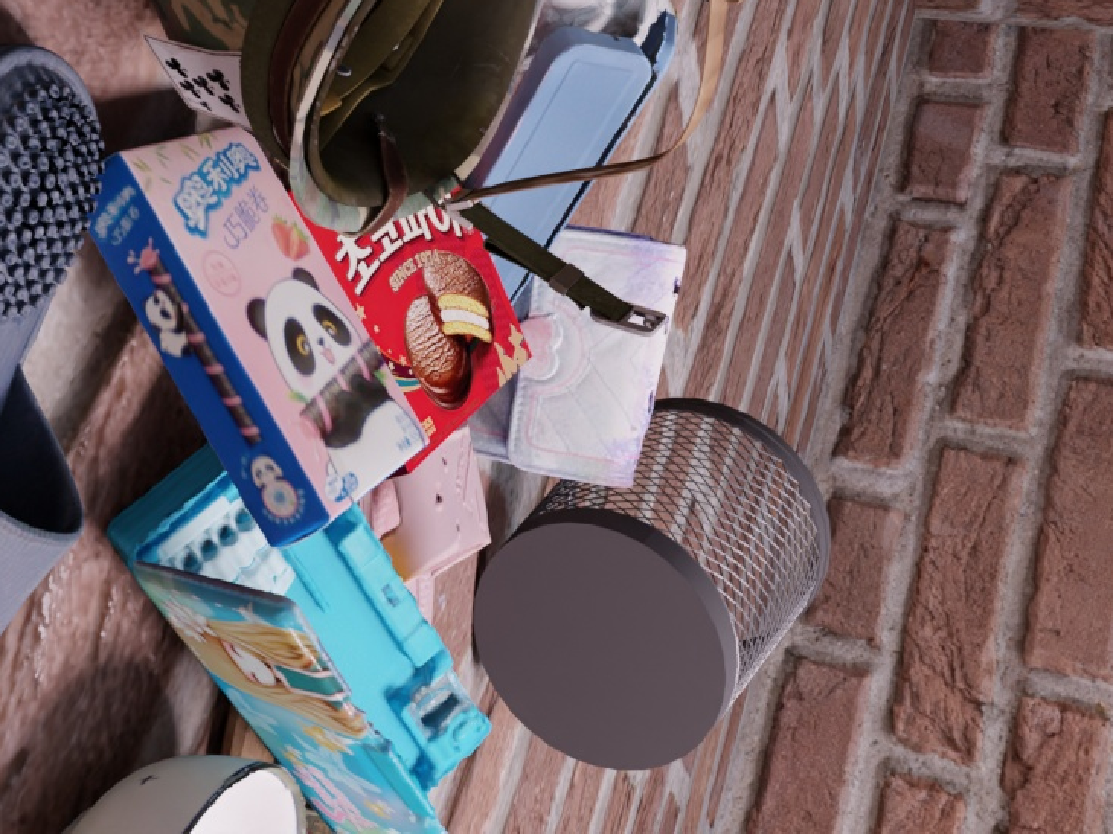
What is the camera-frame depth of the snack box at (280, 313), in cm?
53.6
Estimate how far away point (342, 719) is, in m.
0.696
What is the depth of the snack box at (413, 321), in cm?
67.4
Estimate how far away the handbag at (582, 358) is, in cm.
88.8
